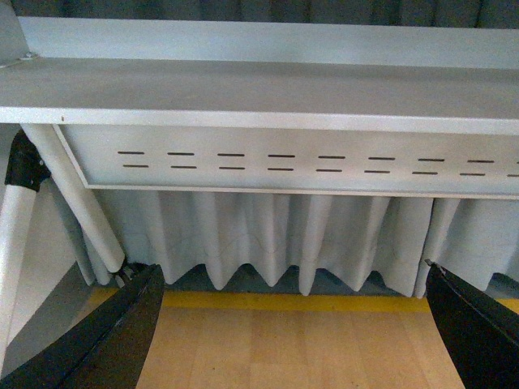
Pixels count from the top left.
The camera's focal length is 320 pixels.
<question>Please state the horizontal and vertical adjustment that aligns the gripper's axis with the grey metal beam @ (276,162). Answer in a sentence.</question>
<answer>Move the gripper 0.8 inches to the right and 5.8 inches down.</answer>
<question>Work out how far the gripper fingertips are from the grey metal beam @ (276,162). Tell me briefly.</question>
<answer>17.5 inches, roughly.</answer>
